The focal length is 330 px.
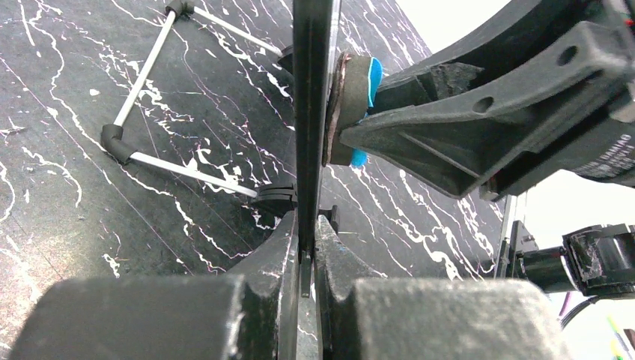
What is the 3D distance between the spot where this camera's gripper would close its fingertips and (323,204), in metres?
0.136

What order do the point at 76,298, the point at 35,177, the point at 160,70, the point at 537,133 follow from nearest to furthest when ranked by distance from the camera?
the point at 76,298, the point at 537,133, the point at 35,177, the point at 160,70

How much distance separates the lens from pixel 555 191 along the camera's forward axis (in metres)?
0.676

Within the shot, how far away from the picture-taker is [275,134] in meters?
0.281

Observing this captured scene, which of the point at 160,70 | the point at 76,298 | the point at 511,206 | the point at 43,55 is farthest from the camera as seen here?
the point at 511,206

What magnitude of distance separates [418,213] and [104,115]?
0.315m

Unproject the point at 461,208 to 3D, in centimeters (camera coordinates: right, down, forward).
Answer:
(20.6, 3.4, 44.3)

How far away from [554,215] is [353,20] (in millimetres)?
609

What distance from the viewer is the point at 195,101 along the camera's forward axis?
0.794 ft

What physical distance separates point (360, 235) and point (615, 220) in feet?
2.170

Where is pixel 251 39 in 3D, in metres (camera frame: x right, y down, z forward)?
(-0.057, -0.136, 0.305)

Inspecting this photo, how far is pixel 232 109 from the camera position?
262mm

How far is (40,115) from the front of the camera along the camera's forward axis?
0.177 metres

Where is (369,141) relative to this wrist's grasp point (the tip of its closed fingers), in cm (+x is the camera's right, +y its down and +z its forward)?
(3.5, -4.2, 3.5)

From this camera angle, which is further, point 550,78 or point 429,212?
point 429,212

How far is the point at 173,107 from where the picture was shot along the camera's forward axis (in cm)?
22.9

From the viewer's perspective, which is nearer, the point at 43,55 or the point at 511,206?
the point at 43,55

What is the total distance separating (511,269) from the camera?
46.1cm

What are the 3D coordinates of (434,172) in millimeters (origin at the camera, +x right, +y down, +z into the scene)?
(71, -6, 186)

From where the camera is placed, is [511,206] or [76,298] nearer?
[76,298]

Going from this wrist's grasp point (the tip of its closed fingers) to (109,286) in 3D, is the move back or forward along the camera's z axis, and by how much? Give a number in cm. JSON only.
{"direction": "back", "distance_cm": 11.5}

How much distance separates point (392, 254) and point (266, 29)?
0.845 ft

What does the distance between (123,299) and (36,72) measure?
218mm

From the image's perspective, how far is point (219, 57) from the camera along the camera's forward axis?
27.4 cm

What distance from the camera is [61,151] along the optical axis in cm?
17.7

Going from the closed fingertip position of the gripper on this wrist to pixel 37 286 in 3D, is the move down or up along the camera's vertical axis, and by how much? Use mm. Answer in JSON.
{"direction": "down", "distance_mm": 30}

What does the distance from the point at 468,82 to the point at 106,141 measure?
0.691 feet
